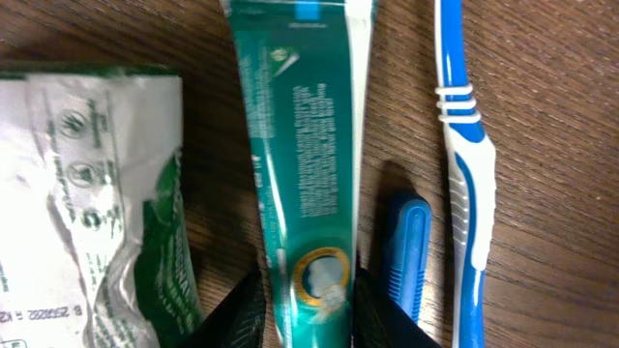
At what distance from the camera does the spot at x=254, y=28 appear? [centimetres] 6.2
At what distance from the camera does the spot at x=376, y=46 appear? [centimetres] 7.9
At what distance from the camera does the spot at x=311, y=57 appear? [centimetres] 6.4
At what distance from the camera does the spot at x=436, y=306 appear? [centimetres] 10.4
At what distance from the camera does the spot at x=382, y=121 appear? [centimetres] 8.5
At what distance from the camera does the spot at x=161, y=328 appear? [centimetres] 6.9
